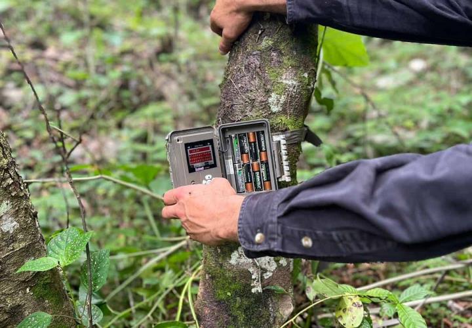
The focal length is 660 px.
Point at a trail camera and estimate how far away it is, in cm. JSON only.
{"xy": [229, 156], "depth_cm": 111.9}
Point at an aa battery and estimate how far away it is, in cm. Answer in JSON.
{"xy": [262, 145], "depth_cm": 110.3}
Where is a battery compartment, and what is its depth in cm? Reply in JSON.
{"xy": [248, 156], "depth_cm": 110.8}
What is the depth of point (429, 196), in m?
0.856
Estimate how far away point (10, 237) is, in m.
1.028
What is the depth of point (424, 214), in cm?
85.5
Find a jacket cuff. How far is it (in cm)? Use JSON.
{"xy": [260, 222], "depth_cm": 93.1}
